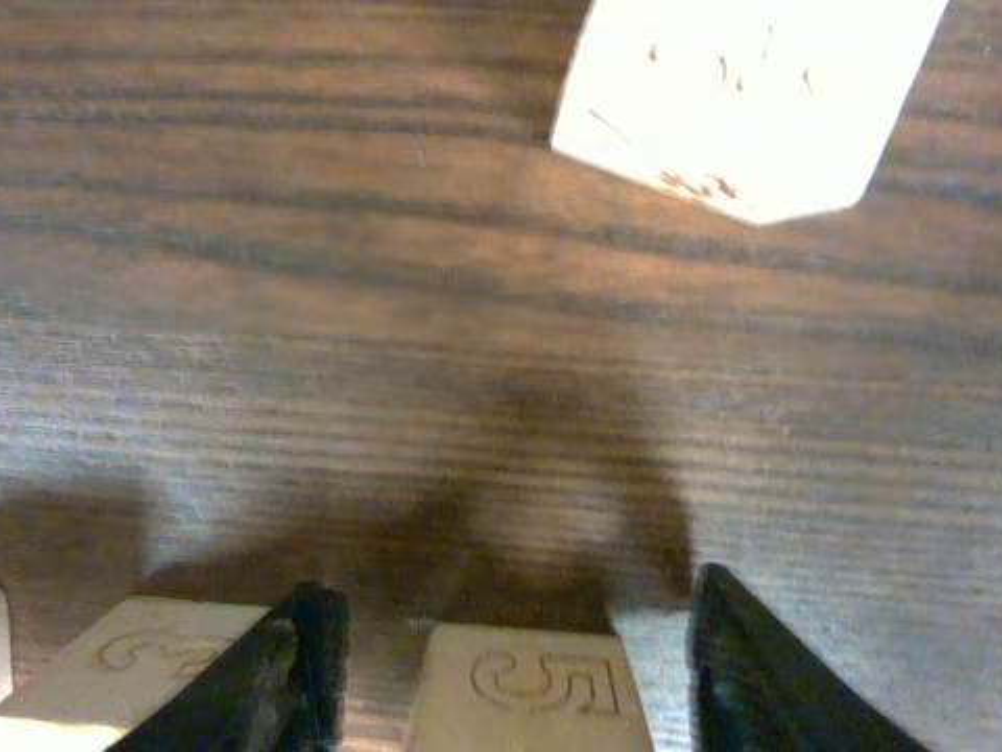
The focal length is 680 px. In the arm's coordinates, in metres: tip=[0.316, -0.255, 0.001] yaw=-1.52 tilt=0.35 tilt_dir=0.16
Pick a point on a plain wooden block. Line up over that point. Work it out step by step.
Plain wooden block: pixel (527, 690)
Going straight down, the gripper lands at: (489, 589)
Gap right in the picture ≈ 0.006 m
Gap up in the picture ≈ -0.005 m
Picture right, in the arm's axes = (cos(yaw), sin(yaw)) = (cos(-1.52), sin(-1.52)) = (0.051, -0.999)
Picture up, in the arm's axes = (-sin(yaw), cos(yaw)) = (0.999, 0.051)
Move = gap right * picture right + gap up * picture up = 0.006 * (0.051, -0.999) + (-0.005) * (0.999, 0.051) = (-0.005, -0.006) m
Target = tip + move = (0.316, -0.255) + (-0.005, -0.006) = (0.311, -0.261) m
Length of the move = sqrt((-0.005)^2 + (-0.006)^2) = 0.008 m
Lined up to begin with (within 0.02 m)? 0.008 < 0.02, so yes
